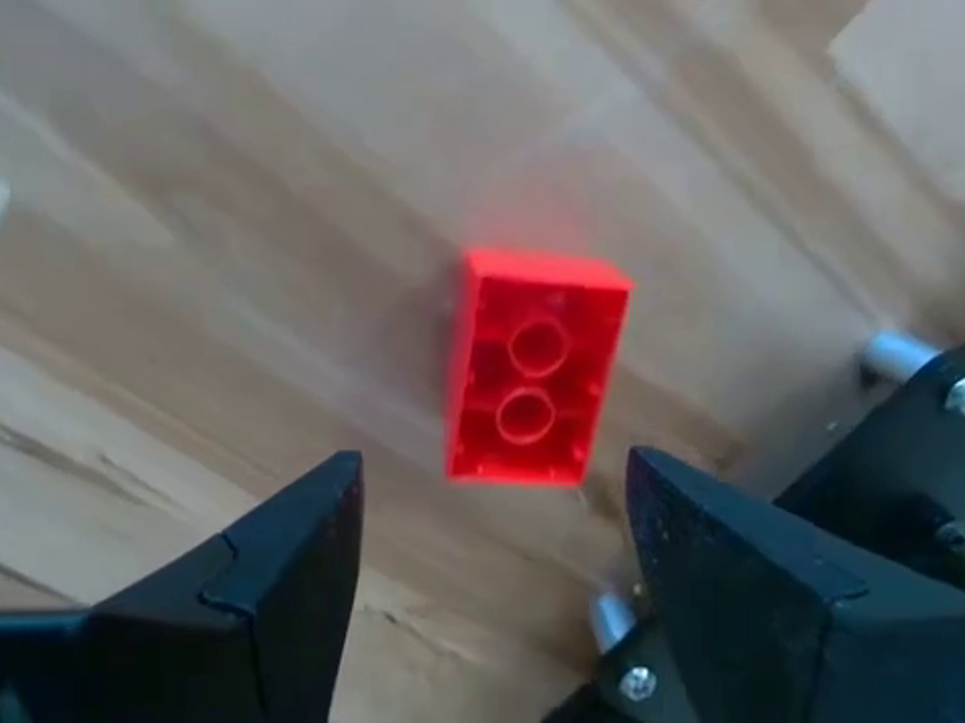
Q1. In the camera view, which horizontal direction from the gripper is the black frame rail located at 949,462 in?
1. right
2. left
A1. 1. right

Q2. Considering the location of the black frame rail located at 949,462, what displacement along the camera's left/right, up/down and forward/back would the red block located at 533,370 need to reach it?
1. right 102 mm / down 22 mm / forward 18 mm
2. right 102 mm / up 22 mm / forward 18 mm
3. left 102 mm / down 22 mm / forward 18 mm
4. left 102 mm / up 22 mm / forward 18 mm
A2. 1. right 102 mm / down 22 mm / forward 18 mm

